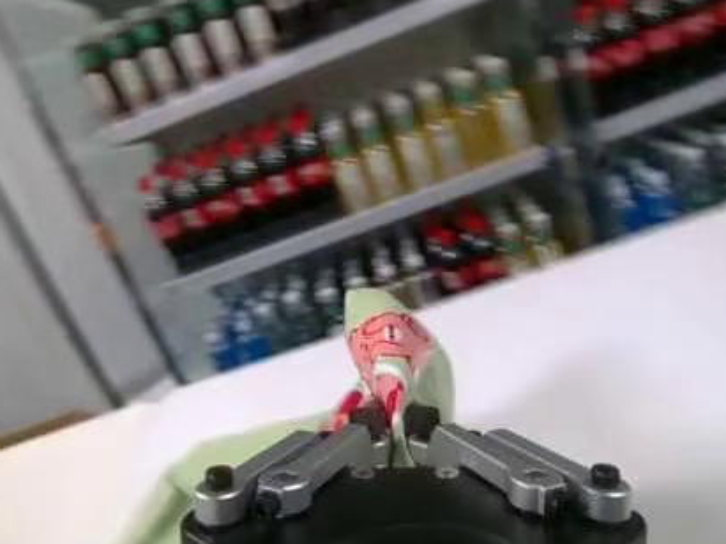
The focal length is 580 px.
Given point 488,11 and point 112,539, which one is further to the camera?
point 488,11

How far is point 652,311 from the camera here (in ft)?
1.488

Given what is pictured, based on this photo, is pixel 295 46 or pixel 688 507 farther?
pixel 295 46

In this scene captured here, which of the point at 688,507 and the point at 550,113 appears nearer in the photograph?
the point at 688,507

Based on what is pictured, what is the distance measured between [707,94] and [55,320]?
2.028m

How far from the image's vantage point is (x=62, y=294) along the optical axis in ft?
6.502

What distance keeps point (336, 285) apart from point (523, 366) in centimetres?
97.7

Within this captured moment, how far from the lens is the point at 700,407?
353 millimetres

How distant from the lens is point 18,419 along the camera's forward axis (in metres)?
2.149

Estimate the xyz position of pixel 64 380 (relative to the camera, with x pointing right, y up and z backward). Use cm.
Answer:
(-108.8, -39.5, -209.9)

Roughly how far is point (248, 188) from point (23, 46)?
1.699 feet

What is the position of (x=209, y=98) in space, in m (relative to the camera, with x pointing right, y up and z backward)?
(-0.320, 0.360, -1.206)

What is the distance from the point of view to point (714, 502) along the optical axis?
294mm

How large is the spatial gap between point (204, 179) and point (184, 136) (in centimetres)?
33.3

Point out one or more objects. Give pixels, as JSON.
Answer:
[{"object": "printed cloth", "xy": [393, 345]}]

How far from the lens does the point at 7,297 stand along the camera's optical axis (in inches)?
77.95

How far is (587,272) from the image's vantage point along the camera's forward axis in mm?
541

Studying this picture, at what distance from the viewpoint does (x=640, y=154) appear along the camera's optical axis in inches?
55.31
